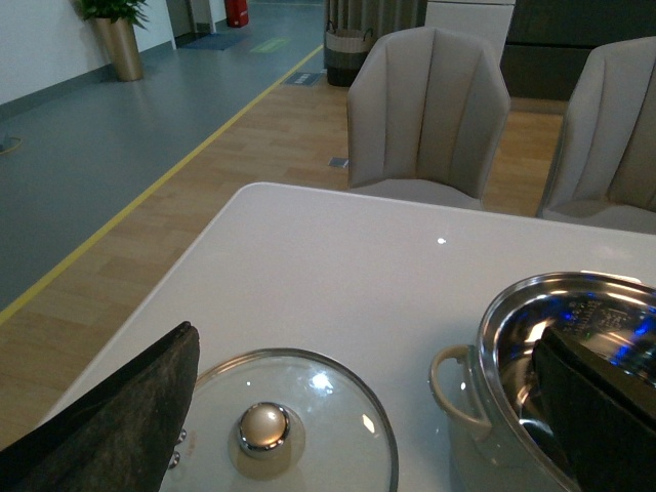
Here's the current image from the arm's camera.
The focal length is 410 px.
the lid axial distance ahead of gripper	0.149m
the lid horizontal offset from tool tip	0.046m to the left
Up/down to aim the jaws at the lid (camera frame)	Down
